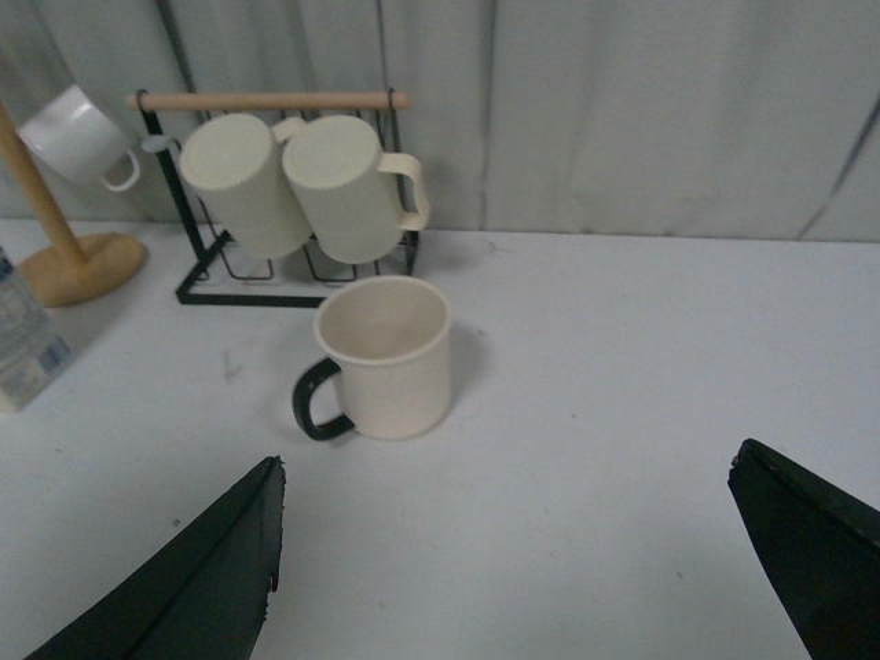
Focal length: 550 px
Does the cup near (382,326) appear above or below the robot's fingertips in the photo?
above
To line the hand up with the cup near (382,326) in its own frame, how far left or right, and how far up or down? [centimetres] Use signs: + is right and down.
(-5.4, 14.0)
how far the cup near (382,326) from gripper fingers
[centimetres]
33.7
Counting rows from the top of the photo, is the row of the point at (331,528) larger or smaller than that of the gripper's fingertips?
larger
